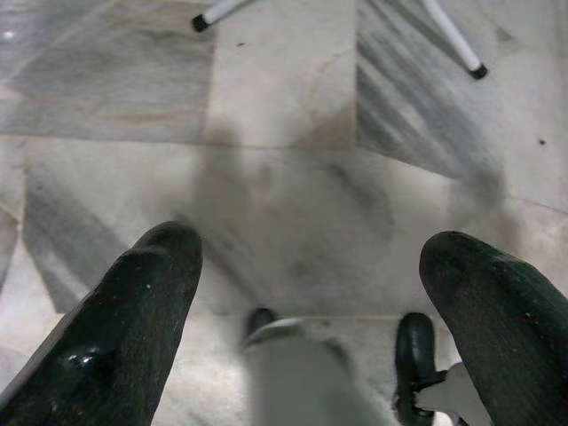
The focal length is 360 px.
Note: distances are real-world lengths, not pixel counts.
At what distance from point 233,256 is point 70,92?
1.449 feet

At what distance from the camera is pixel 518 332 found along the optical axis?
0.064m

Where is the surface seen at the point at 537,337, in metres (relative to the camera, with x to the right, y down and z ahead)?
(0.042, 0.020, 0.060)

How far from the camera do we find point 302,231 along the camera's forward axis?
2.167 ft

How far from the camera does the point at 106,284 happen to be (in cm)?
6.6

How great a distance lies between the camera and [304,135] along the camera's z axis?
696 mm

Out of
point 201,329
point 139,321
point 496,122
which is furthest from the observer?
point 496,122

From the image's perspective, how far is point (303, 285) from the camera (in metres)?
0.642

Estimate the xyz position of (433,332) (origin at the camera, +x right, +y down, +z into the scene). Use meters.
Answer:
(0.263, 0.210, 0.648)

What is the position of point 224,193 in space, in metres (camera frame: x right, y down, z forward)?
(-0.114, -0.039, 0.662)

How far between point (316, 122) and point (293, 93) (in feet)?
0.246

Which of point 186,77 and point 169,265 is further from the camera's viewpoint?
point 186,77

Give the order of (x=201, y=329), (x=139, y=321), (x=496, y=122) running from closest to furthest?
(x=139, y=321)
(x=201, y=329)
(x=496, y=122)

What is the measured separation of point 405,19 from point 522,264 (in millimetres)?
833

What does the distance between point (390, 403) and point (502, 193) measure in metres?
0.457

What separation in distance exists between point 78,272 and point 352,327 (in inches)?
19.20

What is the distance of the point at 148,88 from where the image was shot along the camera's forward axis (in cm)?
69.1

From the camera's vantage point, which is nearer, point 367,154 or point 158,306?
point 158,306

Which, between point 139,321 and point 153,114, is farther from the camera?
point 153,114

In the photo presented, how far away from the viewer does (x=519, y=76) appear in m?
0.779

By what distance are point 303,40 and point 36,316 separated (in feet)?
2.317

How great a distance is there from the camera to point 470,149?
0.728 m

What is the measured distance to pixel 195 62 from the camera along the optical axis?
70.6cm
